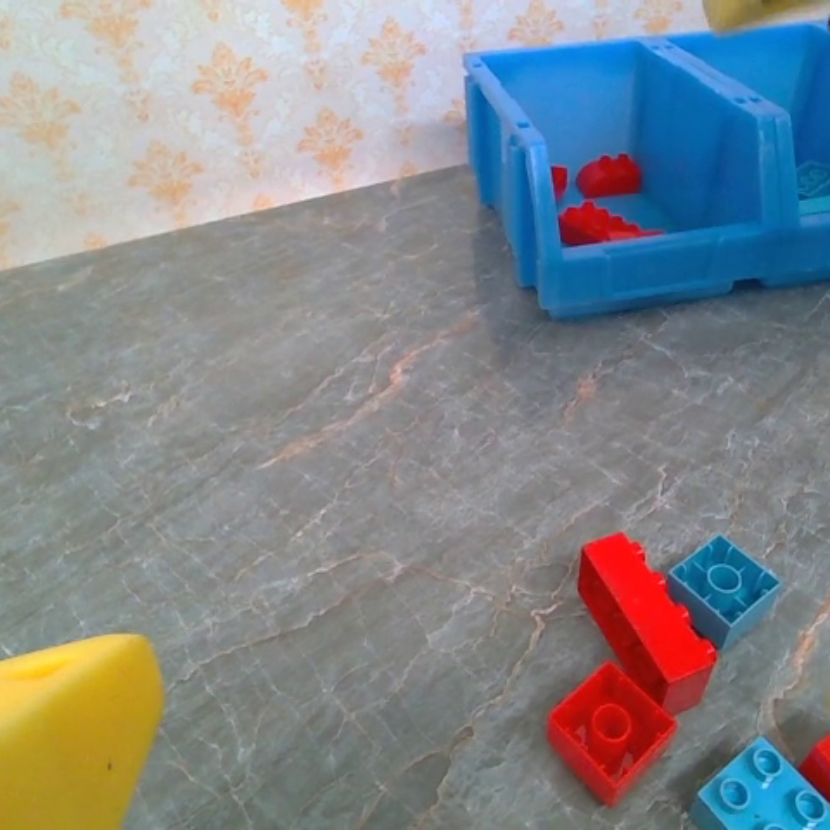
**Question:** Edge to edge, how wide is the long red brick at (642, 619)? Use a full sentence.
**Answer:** A gripper closing on the long red brick at (642, 619) needs an opening of about 3.1 centimetres.

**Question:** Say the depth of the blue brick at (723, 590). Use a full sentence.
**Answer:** From where the picture was taken, the blue brick at (723, 590) is about 26.4 centimetres away.

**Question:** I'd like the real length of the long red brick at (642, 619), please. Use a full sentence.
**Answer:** The overall length of the long red brick at (642, 619) works out to 6.8 centimetres.

